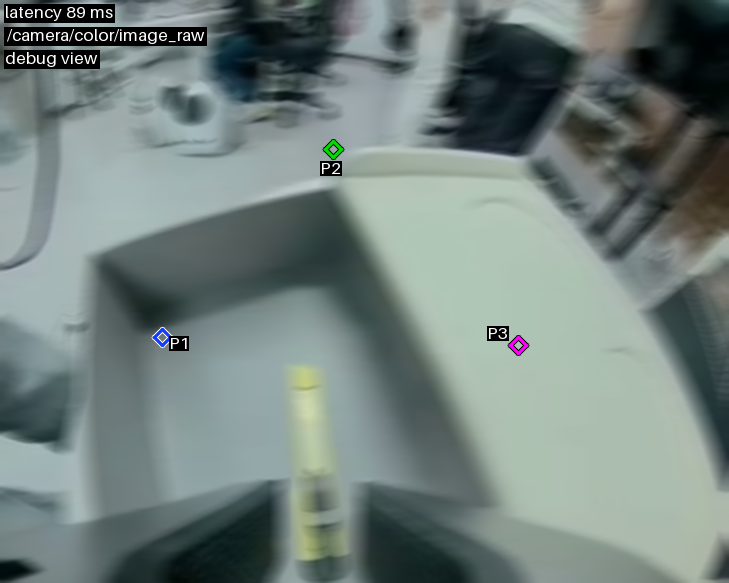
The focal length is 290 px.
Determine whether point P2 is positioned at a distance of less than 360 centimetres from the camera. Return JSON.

{"answer": true}

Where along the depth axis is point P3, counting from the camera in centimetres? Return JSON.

{"answer_cm": 11}

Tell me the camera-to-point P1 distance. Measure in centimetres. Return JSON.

{"answer_cm": 16}

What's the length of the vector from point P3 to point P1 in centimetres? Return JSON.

{"answer_cm": 20}

